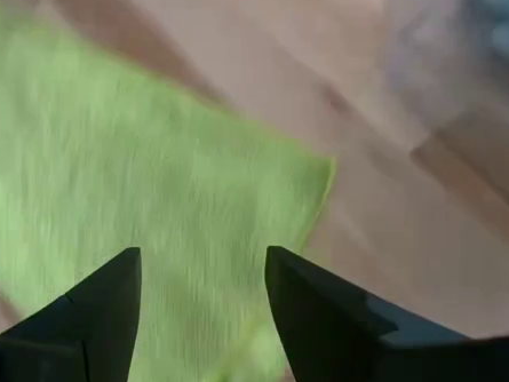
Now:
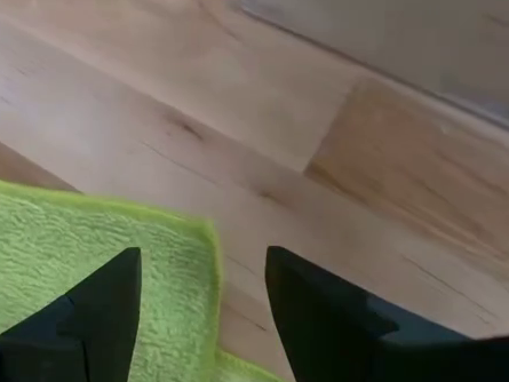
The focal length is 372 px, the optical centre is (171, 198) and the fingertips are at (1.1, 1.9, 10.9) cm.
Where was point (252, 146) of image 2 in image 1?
[374, 125]
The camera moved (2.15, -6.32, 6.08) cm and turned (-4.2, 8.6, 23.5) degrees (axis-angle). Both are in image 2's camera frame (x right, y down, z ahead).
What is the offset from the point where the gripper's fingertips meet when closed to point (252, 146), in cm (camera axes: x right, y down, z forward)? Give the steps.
Match in image 1: (374, 125)
Lens distortion: small
With the camera's turn undone = (374, 125) rotated by (4.2, -8.6, -23.5) degrees = (263, 40)
Shift in y = 40 - 146 = -106 px
Pixels from centre = 40 - 198 = -158 px
Depth = (focal length * move down - pixels from centre * move ahead) / shift = (372 * (-6.32) - (-158) * 6.08) / (-106) = (-2351.04 - (-960.64)) / (-106) = -1390.4 / (-106) = 13.1 cm
Right of the camera = (x - centre x) * depth / focal length = (252 - 171) * 13.1 / 372 = 2.9 cm
Down from the camera = (y - centre y) * depth / focal length = (146 - 198) * 13.1 / 372 = -1.8 cm
From the fingertips = (right, down, depth) - fingertips = (2.9, -1.8, 13.1) - (1.1, 1.9, 10.9) = (1.8, -3.7, 2.2) cm
Between the fingers? no
